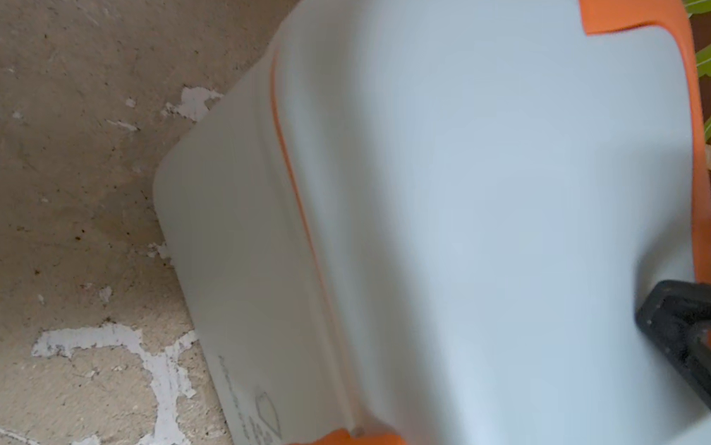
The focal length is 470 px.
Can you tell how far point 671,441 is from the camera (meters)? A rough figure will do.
0.13 m
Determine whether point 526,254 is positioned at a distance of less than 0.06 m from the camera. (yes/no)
no
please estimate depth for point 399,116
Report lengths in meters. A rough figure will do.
0.08 m
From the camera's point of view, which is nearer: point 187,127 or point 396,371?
point 396,371
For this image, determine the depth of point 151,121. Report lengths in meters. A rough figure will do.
0.21 m
